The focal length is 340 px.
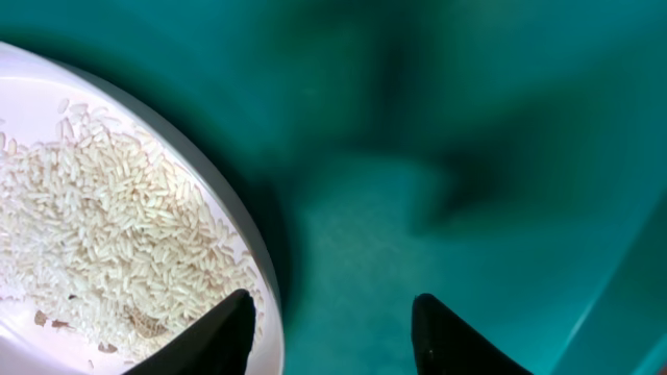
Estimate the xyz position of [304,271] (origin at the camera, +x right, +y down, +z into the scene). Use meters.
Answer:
(-0.011, 0.031, 0.128)

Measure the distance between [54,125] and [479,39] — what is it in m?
0.135

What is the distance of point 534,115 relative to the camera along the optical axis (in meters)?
0.094

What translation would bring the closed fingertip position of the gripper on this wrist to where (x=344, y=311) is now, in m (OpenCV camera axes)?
(0.005, 0.014, 0.037)

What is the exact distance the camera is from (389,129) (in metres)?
0.102

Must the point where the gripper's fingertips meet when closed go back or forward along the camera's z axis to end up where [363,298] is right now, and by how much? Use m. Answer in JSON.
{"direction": "forward", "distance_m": 0.033}

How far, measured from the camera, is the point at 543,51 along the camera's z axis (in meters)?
0.088

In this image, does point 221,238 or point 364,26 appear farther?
point 221,238

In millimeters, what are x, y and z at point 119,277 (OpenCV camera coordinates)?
(-83, 34, 130)

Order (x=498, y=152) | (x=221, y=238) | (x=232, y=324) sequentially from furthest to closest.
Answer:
(x=221, y=238), (x=498, y=152), (x=232, y=324)

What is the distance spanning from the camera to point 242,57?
3.99 inches

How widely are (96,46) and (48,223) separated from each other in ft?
0.225

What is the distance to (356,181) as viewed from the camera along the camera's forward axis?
110 mm

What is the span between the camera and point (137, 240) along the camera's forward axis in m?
0.122

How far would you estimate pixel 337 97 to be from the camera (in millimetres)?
101

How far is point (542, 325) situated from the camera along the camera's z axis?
121mm

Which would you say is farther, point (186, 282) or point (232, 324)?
point (186, 282)

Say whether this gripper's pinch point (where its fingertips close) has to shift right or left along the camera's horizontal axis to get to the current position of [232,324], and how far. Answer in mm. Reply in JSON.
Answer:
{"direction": "left", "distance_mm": 22}

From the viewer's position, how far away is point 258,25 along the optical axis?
0.097 metres

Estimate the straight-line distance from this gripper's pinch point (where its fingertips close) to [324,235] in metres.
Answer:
0.030

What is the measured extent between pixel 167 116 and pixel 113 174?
0.028 meters

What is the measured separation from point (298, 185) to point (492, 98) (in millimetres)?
65

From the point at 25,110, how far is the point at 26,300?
0.291ft

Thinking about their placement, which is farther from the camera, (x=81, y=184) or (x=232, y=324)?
(x=81, y=184)

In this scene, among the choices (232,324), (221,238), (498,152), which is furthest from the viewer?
(221,238)

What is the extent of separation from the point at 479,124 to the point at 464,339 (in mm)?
59

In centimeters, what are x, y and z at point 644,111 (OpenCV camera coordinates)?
(8.2, -2.1, 8.9)
